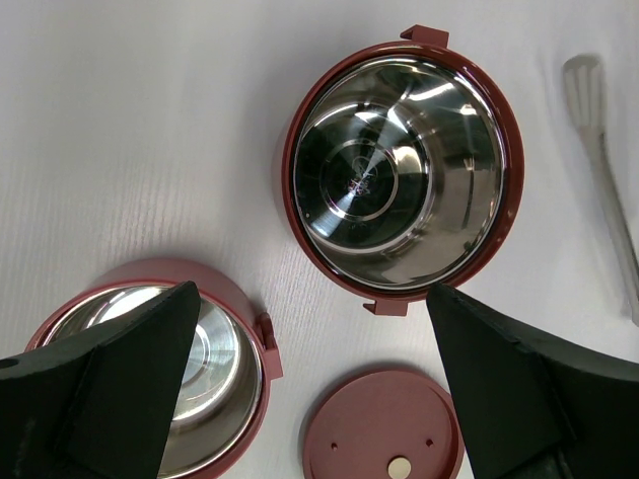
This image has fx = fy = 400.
Input: The surface at 224,366 is it farther from camera than the surface at 92,73? True or false?
Output: True
Input: How far is the surface at 513,252 from where the picture was taken (m)? A rough figure will do. Reply in plain English.
Output: The surface at 513,252 sits about 0.35 m away.
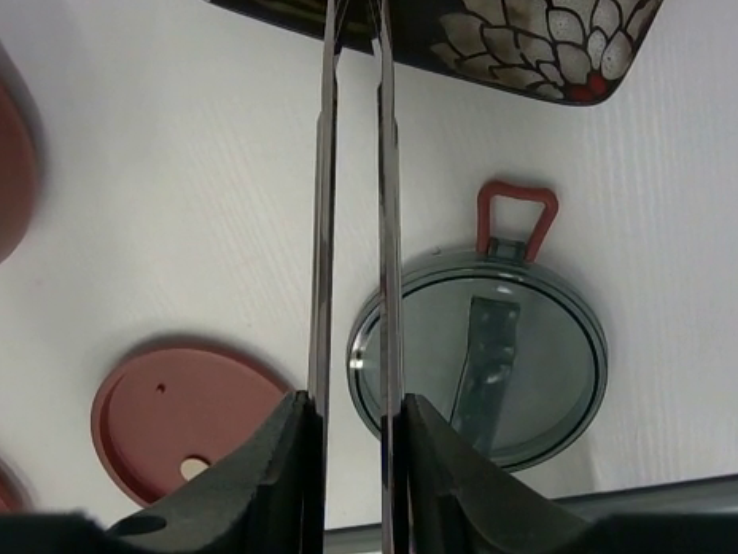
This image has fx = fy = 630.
Input: The surface at 600,67 is it farther from camera than the surface at 59,89? True or false?
Output: False
Input: How far is the surface at 533,164 from where the picture was taken (m)? A rough figure will do. Reply in plain English.
Output: The surface at 533,164 sits about 0.30 m away.
